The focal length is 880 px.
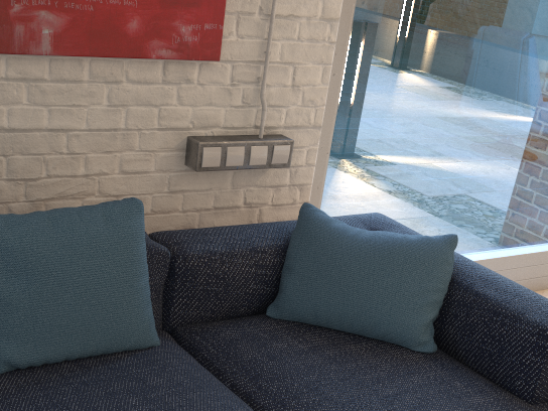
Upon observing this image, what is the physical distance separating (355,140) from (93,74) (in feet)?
4.04

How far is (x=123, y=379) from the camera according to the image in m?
2.30

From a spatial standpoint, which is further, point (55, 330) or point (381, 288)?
point (381, 288)

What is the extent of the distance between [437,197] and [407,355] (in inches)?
59.2

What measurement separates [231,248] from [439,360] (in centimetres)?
75

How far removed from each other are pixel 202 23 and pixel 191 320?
0.95 meters

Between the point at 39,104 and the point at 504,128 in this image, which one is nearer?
the point at 39,104

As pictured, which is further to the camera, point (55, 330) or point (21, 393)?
point (55, 330)

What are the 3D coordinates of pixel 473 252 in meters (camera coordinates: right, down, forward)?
(0.98, 0.23, 4.38)

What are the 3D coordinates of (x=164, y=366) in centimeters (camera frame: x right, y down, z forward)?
(-30, 44, 241)

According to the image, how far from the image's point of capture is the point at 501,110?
13.6 feet

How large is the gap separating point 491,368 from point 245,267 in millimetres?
836

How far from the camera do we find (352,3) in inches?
134

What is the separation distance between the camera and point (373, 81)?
3652mm

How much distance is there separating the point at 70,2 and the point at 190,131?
0.60 metres

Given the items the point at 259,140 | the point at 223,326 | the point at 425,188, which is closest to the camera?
the point at 223,326

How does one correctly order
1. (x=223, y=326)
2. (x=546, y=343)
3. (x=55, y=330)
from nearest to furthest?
1. (x=55, y=330)
2. (x=546, y=343)
3. (x=223, y=326)

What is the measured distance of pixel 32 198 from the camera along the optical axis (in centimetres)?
285

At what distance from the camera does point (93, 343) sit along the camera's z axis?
7.77ft

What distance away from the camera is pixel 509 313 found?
8.75 ft

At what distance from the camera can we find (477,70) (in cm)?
397

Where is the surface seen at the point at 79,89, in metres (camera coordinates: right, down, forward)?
(-0.60, -0.35, 2.84)

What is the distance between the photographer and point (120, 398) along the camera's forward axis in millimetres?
2203
